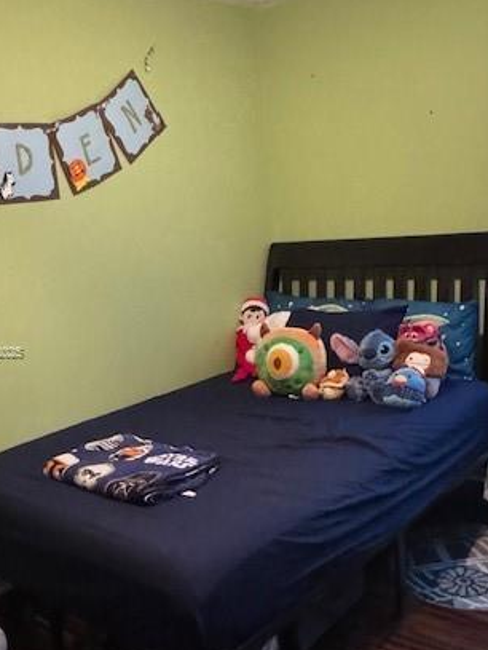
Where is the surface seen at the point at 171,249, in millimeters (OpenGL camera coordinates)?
(-340, 348, -3076)

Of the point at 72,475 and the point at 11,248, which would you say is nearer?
the point at 72,475

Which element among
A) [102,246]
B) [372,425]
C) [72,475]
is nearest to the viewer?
[72,475]

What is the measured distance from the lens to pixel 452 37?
288 centimetres

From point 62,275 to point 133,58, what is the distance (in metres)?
1.00

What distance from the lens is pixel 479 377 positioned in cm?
285

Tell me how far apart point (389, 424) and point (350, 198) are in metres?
1.35

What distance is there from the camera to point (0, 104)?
7.94 ft

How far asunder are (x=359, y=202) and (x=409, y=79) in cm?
58

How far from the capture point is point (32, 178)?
98.9 inches

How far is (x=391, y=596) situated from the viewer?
7.40ft

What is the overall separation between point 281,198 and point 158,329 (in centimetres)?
105

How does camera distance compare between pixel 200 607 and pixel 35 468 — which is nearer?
pixel 200 607

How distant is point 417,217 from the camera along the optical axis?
3.10 metres

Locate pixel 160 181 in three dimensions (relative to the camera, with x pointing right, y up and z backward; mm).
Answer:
(-382, 650, -3008)

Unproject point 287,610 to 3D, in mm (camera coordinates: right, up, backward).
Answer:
(115, -752, -1707)

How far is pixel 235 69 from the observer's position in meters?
3.38

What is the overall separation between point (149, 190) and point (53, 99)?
565mm

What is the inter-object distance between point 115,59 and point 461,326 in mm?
1834

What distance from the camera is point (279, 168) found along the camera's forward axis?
3.53m

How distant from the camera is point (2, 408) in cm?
246

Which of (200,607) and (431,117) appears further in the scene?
(431,117)

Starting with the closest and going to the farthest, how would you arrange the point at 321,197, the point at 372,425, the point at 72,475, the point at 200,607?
the point at 200,607, the point at 72,475, the point at 372,425, the point at 321,197
